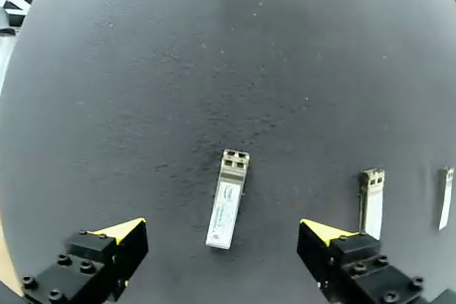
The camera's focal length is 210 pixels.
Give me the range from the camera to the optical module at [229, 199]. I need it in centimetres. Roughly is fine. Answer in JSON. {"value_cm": 11}
